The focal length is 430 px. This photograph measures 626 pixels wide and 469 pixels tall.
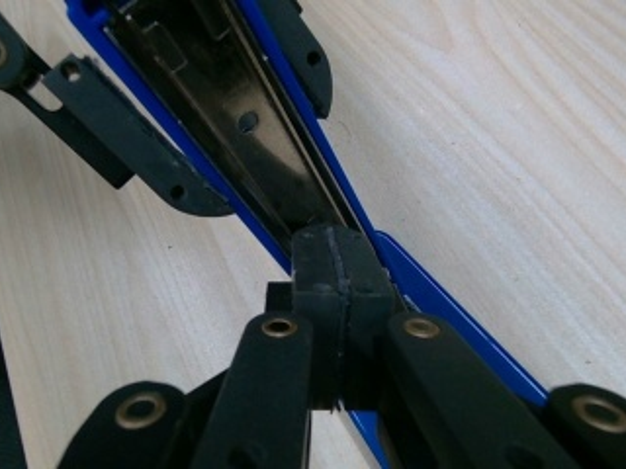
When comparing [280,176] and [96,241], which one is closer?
[280,176]

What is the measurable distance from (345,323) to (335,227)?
0.114 feet

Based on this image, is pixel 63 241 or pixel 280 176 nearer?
pixel 280 176

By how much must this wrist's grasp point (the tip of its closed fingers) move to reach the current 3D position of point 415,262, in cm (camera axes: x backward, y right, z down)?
(-4.4, 3.5, 0.4)

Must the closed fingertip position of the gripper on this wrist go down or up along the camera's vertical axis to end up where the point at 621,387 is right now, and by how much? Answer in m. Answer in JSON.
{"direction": "down", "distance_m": 0.043}

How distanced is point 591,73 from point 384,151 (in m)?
0.09

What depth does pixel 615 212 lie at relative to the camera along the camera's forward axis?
159 mm

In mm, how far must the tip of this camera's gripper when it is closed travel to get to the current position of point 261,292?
63

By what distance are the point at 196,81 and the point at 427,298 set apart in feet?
0.36

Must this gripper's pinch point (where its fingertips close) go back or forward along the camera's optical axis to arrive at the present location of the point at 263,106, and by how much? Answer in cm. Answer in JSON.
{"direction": "back", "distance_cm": 3.2}

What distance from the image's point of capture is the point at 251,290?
6.68 inches

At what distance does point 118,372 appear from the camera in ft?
0.55

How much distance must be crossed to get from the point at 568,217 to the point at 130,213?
18.0 centimetres

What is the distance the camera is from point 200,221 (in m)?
0.18

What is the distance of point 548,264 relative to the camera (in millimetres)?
156

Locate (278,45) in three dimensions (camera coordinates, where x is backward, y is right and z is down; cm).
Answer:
(-8.4, -0.7, -3.7)

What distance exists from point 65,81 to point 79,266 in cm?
13.9

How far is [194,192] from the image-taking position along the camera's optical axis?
0.08m

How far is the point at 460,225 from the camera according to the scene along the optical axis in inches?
6.52

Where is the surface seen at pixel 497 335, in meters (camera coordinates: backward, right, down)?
(-0.151, 0.064, 0.035)

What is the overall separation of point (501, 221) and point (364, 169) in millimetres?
57

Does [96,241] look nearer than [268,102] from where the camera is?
No

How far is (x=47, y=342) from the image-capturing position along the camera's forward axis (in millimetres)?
176

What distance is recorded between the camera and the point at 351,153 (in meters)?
0.18

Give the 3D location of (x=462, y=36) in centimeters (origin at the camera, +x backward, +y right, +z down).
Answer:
(-19.4, 6.7, -8.9)

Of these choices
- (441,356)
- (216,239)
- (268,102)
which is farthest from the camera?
(216,239)

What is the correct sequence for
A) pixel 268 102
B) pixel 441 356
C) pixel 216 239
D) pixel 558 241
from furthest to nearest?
pixel 216 239
pixel 558 241
pixel 268 102
pixel 441 356
